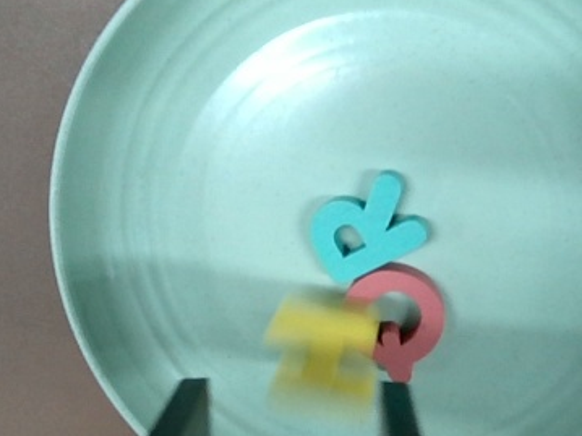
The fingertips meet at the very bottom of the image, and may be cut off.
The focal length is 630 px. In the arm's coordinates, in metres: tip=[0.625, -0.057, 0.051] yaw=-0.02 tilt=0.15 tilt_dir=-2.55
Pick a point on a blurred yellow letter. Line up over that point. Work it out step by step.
Blurred yellow letter: pixel (325, 347)
Going straight down, the gripper lands at: (315, 368)
Gap right in the picture ≈ 0.003 m
Gap up in the picture ≈ 0.006 m
Picture right, in the arm's axes = (cos(yaw), sin(yaw)) = (cos(-0.02), sin(-0.02)) = (1.000, -0.020)
Picture up, in the arm's axes = (-sin(yaw), cos(yaw)) = (0.020, 1.000)
Move = gap right × picture right + gap up × picture up = 0.003 × (1.000, -0.020) + 0.006 × (0.020, 1.000) = (0.003, 0.006) m
New position = tip + move = (0.625, -0.057) + (0.003, 0.006) = (0.628, -0.051) m
Distance to move = √(0.003² + 0.006²) = 0.007 m
Lined up before the move (within 0.02 m)? 0.007 < 0.02, so yes
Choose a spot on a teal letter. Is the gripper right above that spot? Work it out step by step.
Teal letter: pixel (363, 230)
Going straight down, the gripper lands at: (315, 368)
Gap right in the picture ≈ 0.016 m
Gap up in the picture ≈ 0.044 m
Picture right, in the arm's axes = (cos(yaw), sin(yaw)) = (cos(-0.02), sin(-0.02)) = (1.000, -0.020)
Picture up, in the arm's axes = (-sin(yaw), cos(yaw)) = (0.020, 1.000)
Move = gap right × picture right + gap up × picture up = 0.016 × (1.000, -0.020) + 0.044 × (0.020, 1.000) = (0.017, 0.044) m
New position = tip + move = (0.625, -0.057) + (0.017, 0.044) = (0.642, -0.013) m
Distance to move = √(0.017² + 0.044²) = 0.047 m
Lined up (within 0.02 m)? 0.047 ≥ 0.02, so no
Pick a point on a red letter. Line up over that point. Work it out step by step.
Red letter: pixel (401, 320)
Going straight down, the gripper lands at: (315, 368)
Gap right in the picture ≈ 0.028 m
Gap up in the picture ≈ 0.014 m
Picture right, in the arm's axes = (cos(yaw), sin(yaw)) = (cos(-0.02), sin(-0.02)) = (1.000, -0.020)
Picture up, in the arm's axes = (-sin(yaw), cos(yaw)) = (0.020, 1.000)
Move = gap right × picture right + gap up × picture up = 0.028 × (1.000, -0.020) + 0.014 × (0.020, 1.000) = (0.028, 0.013) m
New position = tip + move = (0.625, -0.057) + (0.028, 0.013) = (0.653, -0.044) m
Distance to move = √(0.028² + 0.013²) = 0.031 m
Lined up before the move (within 0.02 m)? 0.031 ≥ 0.02, so no
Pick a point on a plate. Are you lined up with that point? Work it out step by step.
Plate: pixel (539, 93)
Going straight down, the gripper lands at: (315, 368)
Gap right in the picture ≈ 0.068 m
Gap up in the picture ≈ 0.086 m
Picture right, in the arm's axes = (cos(yaw), sin(yaw)) = (cos(-0.02), sin(-0.02)) = (1.000, -0.020)
Picture up, in the arm's axes = (-sin(yaw), cos(yaw)) = (0.020, 1.000)
Move = gap right × picture right + gap up × picture up = 0.068 × (1.000, -0.020) + 0.086 × (0.020, 1.000) = (0.070, 0.085) m
New position = tip + move = (0.625, -0.057) + (0.070, 0.085) = (0.695, 0.028) m
Distance to move = √(0.070² + 0.085²) = 0.110 m
Lined up (within 0.02 m)? 0.110 ≥ 0.02, so no
